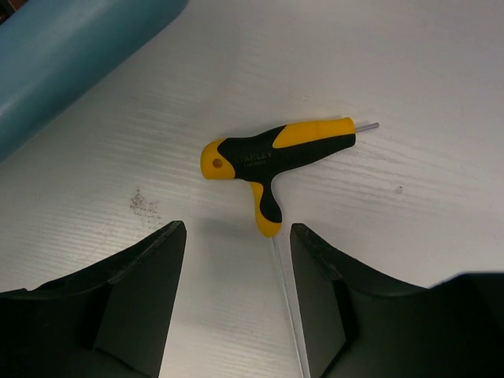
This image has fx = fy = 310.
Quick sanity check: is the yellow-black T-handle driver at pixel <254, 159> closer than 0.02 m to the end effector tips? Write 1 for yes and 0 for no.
0
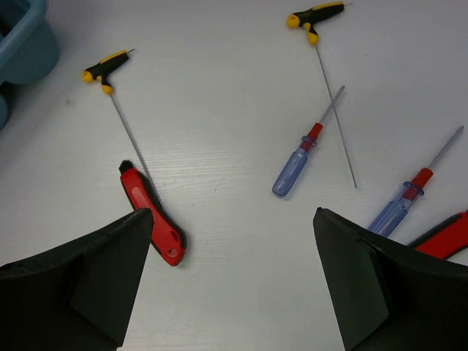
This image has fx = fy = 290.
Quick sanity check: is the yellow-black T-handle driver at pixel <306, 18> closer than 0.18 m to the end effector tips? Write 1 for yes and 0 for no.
0
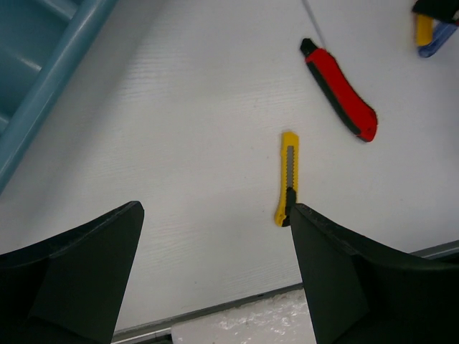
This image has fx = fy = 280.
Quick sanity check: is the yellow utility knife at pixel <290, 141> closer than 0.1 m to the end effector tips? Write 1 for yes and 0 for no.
0
